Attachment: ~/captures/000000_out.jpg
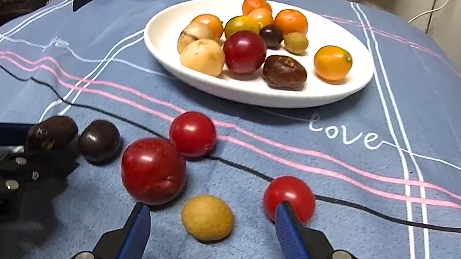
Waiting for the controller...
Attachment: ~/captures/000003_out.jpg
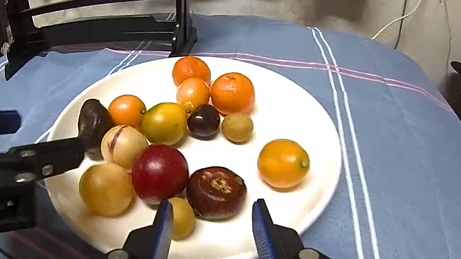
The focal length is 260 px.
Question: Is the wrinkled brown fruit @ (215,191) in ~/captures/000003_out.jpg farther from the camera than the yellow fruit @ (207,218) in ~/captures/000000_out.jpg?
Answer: Yes

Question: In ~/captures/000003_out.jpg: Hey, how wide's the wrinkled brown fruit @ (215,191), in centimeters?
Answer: 4 cm

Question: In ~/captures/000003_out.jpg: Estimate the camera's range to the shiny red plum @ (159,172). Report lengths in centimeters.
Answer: 17 cm

